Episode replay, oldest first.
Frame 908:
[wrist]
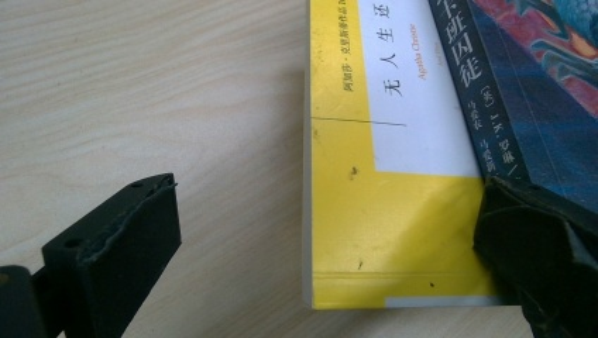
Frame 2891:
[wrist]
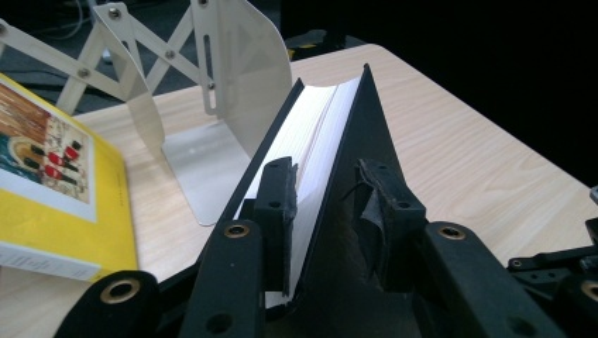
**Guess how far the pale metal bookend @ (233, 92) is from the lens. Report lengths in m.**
About 0.330 m.

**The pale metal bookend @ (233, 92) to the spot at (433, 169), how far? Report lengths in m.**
About 0.266 m.

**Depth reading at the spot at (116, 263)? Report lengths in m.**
About 0.236 m.

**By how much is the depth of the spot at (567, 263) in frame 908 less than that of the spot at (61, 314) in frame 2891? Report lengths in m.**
0.172 m.

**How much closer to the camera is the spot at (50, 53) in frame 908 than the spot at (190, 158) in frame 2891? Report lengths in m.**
0.201 m.

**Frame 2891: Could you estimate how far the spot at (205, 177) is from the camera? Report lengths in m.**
About 0.333 m.

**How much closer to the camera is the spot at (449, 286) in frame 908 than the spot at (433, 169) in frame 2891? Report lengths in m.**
0.303 m.

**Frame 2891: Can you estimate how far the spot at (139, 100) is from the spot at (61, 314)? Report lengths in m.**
About 0.176 m.

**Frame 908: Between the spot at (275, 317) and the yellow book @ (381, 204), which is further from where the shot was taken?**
The spot at (275, 317).

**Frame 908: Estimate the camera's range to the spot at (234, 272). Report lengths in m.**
About 0.128 m.

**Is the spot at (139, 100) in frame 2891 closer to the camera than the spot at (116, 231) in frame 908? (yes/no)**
No.

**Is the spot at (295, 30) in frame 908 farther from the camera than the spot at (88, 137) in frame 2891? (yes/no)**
No.

